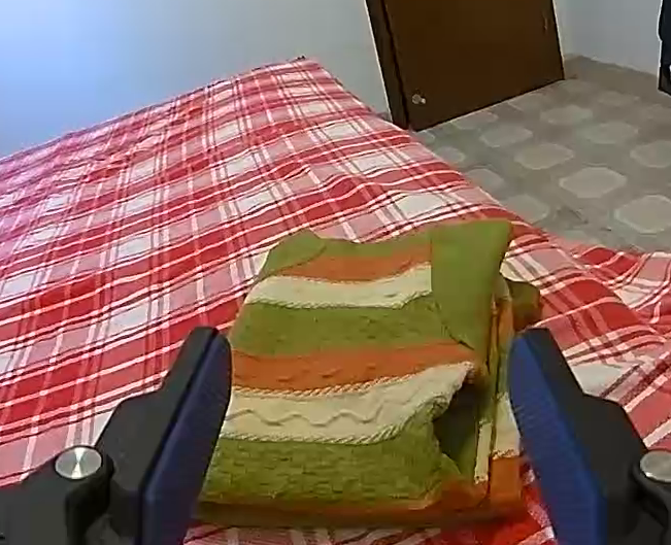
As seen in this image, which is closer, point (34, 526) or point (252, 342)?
point (34, 526)

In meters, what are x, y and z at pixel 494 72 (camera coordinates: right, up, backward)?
(0.712, 0.885, -2.673)

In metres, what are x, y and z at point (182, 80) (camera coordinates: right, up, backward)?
(-0.614, 0.746, -2.387)

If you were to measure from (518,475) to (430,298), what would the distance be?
14.7 centimetres

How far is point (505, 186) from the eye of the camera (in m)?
1.998

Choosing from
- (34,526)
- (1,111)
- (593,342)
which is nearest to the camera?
(34,526)

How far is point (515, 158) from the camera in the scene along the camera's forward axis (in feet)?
7.107

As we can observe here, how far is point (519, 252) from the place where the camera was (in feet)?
1.778

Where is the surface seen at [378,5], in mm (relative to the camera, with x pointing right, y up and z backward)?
(174, 1090, -2434)

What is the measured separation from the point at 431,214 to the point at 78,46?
6.872 feet

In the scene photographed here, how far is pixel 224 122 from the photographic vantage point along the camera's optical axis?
1.156m

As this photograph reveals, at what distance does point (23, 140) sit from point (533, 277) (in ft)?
7.708

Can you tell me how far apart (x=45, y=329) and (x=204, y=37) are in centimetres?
197.6

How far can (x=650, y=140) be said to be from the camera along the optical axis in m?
1.985

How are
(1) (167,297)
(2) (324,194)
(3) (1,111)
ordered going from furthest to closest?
(3) (1,111) → (2) (324,194) → (1) (167,297)

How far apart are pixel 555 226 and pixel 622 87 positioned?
1136 millimetres

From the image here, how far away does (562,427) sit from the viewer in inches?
3.76

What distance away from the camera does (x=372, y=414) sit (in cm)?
37.0

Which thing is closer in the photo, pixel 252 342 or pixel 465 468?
pixel 465 468

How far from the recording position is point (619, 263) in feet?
2.124

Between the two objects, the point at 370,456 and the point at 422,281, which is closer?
the point at 370,456

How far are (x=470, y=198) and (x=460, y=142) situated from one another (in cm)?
185.7

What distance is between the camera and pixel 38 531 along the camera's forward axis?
7.4cm
